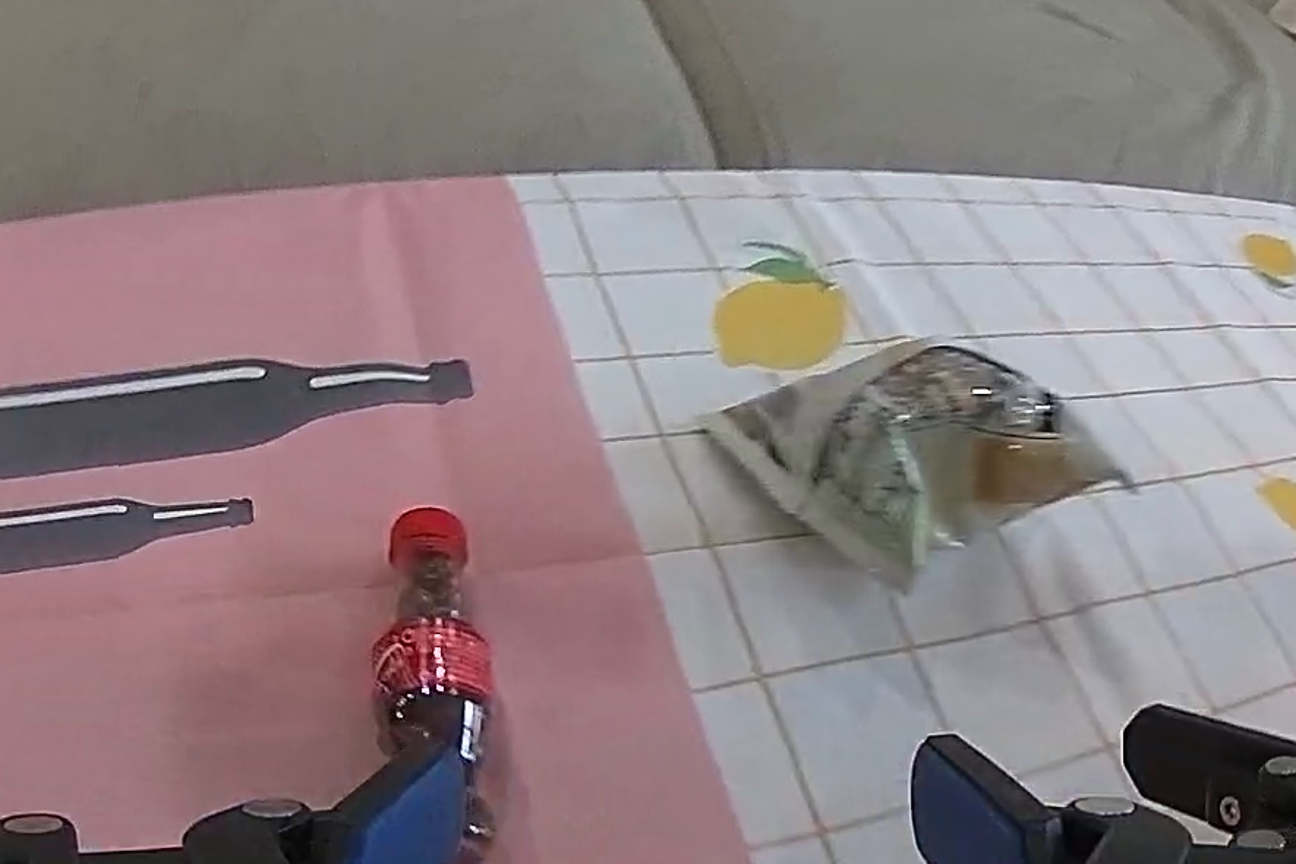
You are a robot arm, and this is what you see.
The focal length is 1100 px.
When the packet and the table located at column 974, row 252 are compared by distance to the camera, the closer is the packet.
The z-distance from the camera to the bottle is 26 cm.
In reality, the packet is 9 cm wide.
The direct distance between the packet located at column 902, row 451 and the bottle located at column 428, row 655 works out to 14 cm.
